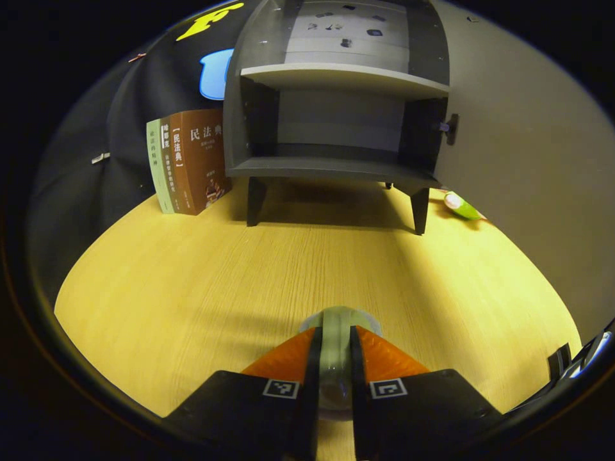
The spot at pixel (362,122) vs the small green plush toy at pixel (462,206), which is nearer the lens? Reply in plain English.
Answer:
The small green plush toy at pixel (462,206) is closer.
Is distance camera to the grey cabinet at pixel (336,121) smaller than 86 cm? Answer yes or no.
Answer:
Yes.
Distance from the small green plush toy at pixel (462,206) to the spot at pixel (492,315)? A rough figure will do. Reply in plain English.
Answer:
My estimate is 31 cm.
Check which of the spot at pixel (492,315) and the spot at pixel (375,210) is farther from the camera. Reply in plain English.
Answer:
The spot at pixel (375,210) is the more distant one.
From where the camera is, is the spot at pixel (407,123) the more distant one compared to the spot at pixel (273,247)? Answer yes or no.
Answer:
Yes.
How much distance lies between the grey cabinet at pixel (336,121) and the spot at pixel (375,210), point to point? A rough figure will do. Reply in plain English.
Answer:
29 cm or so.
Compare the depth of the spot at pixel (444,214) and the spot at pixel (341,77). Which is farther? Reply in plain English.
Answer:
The spot at pixel (444,214), it's more distant.
